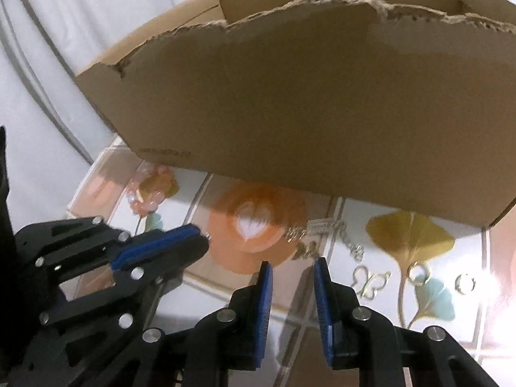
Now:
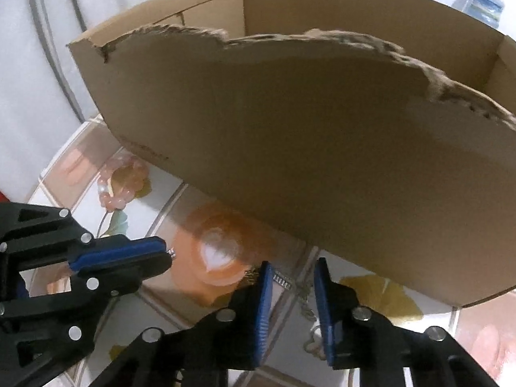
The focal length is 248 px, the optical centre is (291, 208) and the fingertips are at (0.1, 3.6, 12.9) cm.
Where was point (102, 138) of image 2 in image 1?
[122, 159]
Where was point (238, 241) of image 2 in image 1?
[269, 209]
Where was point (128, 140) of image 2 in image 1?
[150, 149]
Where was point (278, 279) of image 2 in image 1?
[313, 232]
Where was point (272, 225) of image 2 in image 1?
[296, 188]
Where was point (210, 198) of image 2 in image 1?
[235, 180]
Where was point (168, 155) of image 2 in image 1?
[190, 149]
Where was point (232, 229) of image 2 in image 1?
[262, 200]
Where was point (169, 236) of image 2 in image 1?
[204, 221]
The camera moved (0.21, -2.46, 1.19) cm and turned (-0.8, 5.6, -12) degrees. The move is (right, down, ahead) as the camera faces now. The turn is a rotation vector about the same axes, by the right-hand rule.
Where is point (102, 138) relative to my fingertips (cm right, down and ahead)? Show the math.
In image 1: (122, 159)
Lens distortion: significant, but it mostly cancels in the depth
Corrected for the turn = (122, 159) rotated by (0.8, -5.6, 12) degrees = (99, 112)
Parallax in y = 112 − 138 = -26 px
Pixels from centre = 112 − 208 = -96 px
Depth = (focal length × move down − pixels from centre × move ahead) / parallax = (248 × (-2.46) − (-96) × 1.19) / (-26) = (-610.08 − (-114.24)) / (-26) = -495.84 / (-26) = 19.1 cm
Right of the camera ≈ -19.2 cm
Down from the camera ≈ -7.2 cm
From the fingertips = (right, down, depth) − fingertips = (-19.2, -7.2, 19.1) − (0.1, 3.6, 12.9) = (-19.3, -10.8, 6.2) cm
Would closing now pinch that exact spot? no
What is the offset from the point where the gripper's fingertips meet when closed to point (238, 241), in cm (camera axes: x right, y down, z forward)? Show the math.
In image 1: (269, 209)
Lens distortion: small
Corrected for the turn = (269, 209) rotated by (0.8, -5.6, 12) degrees = (245, 198)
Parallax in y = 198 − 241 = -43 px
Pixels from centre = 198 − 208 = -10 px
Depth = (focal length × move down − pixels from centre × move ahead) / parallax = (248 × (-2.46) − (-10) × 1.19) / (-43) = (-610.08 − (-11.9)) / (-43) = -598.18 / (-43) = 13.9 cm
Right of the camera = (x − centre x) × depth / focal length = (238 − 291) × 13.9 / 248 = -3.0 cm
Down from the camera = (y − centre y) × depth / focal length = (241 − 208) × 13.9 / 248 = 1.8 cm
From the fingertips = (right, down, depth) − fingertips = (-3.0, 1.8, 13.9) − (0.1, 3.6, 12.9) = (-3.1, -1.8, 1.0) cm
Would closing now pinch that exact spot? maybe
